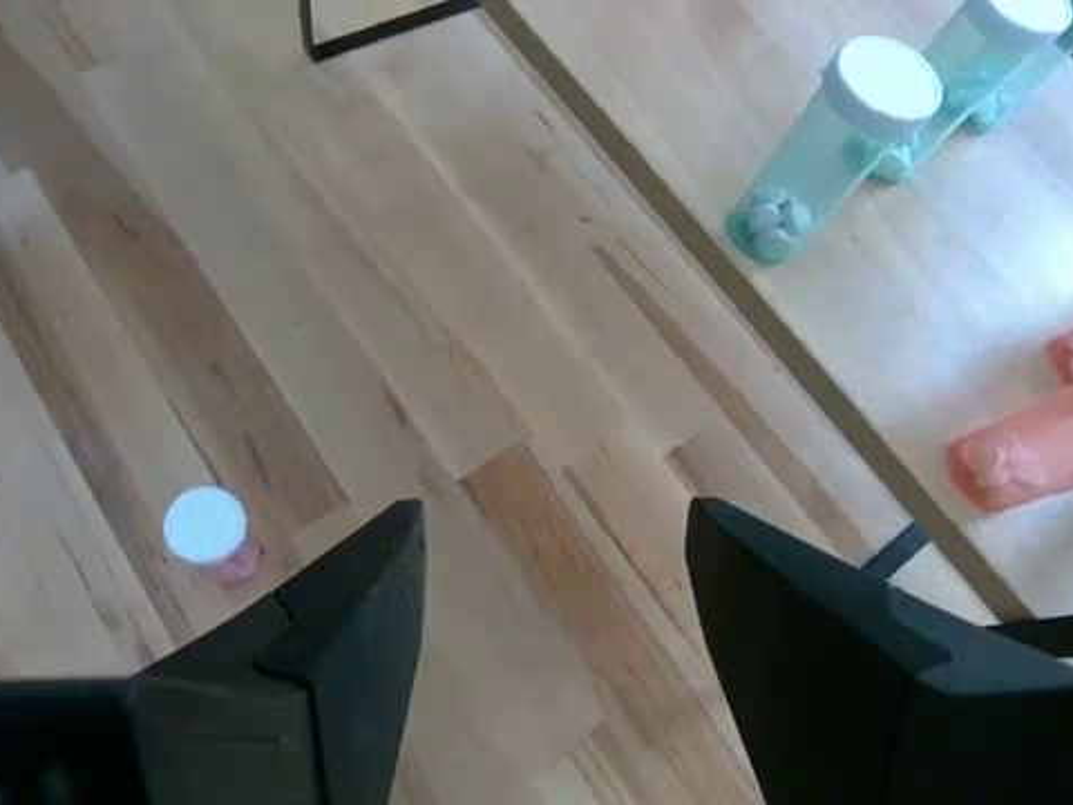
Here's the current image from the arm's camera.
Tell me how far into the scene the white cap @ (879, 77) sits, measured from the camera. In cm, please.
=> 16.3 centimetres
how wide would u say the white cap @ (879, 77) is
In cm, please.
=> 2.5 centimetres
